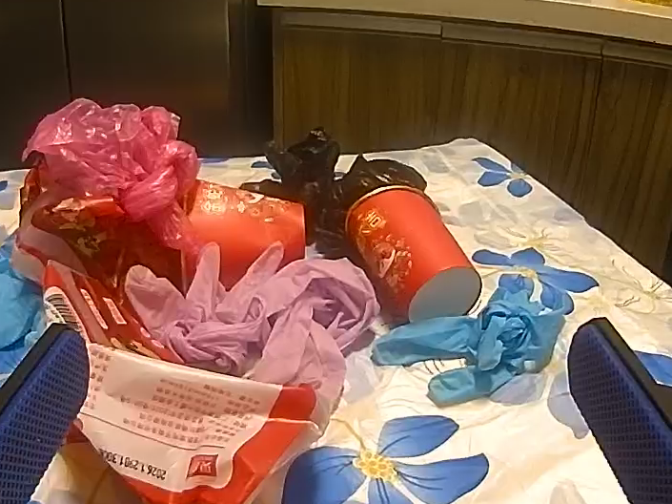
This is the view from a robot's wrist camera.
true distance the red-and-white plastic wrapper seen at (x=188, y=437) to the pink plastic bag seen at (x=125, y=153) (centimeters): 19.3
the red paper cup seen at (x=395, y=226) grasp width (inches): 2.2
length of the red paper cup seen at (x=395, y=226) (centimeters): 9.7
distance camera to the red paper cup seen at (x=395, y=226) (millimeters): 374
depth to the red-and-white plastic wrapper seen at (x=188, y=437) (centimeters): 21.3
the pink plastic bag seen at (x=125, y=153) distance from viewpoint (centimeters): 35.0
